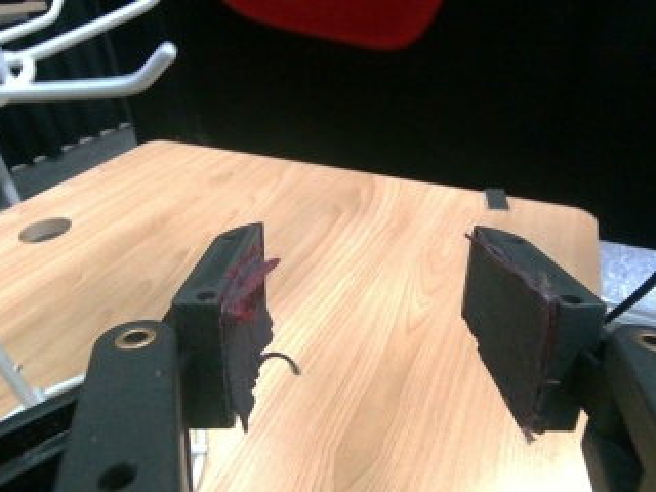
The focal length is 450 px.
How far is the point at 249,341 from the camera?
0.293ft

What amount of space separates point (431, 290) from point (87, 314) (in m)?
0.274

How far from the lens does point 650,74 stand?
99.6 cm

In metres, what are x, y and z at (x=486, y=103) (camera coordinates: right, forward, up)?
(0.410, 1.150, 0.368)

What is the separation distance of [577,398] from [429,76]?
3.984ft

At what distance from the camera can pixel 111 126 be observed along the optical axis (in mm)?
2454

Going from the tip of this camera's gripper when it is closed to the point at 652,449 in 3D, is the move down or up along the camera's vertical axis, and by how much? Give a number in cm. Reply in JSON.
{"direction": "down", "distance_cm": 1.8}

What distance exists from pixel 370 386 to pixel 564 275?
0.217 metres

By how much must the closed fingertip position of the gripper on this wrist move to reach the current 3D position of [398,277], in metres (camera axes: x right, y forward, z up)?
(0.050, 0.262, -0.019)

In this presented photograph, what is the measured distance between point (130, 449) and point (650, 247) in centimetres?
148.3

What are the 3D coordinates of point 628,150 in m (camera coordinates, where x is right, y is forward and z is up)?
(0.743, 1.097, 0.236)

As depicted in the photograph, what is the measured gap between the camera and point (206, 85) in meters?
1.451

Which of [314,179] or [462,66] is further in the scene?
[462,66]

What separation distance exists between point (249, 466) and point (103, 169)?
1.599 feet

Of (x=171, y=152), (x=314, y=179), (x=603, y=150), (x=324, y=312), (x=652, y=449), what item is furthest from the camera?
(x=603, y=150)

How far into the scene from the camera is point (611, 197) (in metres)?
1.175

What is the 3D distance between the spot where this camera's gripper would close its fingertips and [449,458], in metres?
0.176

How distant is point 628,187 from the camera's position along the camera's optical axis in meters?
1.148

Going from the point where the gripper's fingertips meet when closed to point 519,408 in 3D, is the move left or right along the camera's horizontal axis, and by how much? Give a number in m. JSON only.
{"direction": "right", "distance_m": 0.028}

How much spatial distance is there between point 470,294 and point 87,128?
265.2 cm

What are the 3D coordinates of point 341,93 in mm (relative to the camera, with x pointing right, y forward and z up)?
(38, 1299, 446)

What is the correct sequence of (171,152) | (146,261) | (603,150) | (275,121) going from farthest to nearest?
(275,121) → (603,150) → (171,152) → (146,261)

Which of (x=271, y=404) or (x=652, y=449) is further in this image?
(x=271, y=404)

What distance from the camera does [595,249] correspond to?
399mm

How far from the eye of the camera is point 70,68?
7.072 ft

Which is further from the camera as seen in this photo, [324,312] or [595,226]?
[595,226]

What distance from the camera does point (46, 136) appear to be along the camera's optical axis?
2.168m
